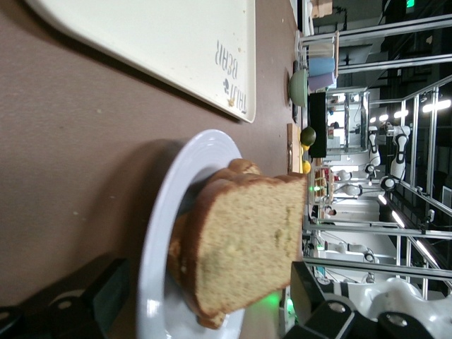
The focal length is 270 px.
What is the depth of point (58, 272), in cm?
13.0
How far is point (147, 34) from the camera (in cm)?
19.3
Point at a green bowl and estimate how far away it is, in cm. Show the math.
Location: (299, 80)
Edges: (298, 70), (298, 105)
Apparent size = 105 - 70 = 35 px
Actual size: about 11.9 cm
Depth = focal length * actual size / apparent size = 270 * 11.9 / 35 = 91.8 cm
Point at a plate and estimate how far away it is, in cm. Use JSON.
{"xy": [182, 186], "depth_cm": 18.0}
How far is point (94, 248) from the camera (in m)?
0.150
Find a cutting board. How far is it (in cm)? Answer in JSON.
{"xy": [195, 45], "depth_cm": 26.4}
